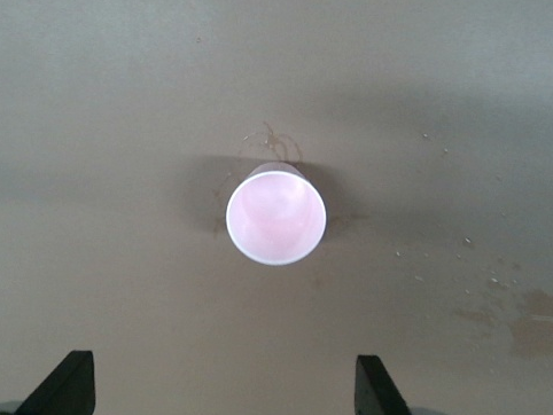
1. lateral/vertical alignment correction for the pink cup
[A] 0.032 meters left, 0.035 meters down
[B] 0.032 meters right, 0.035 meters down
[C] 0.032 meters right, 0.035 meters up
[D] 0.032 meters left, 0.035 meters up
C
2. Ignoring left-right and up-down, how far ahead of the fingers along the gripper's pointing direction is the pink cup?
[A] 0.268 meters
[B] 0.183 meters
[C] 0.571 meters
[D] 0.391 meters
A
